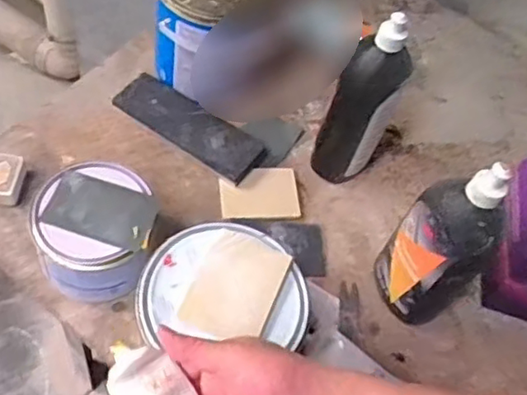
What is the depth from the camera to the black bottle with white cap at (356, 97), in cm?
74.0
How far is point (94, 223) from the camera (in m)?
0.648
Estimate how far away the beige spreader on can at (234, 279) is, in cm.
56.6
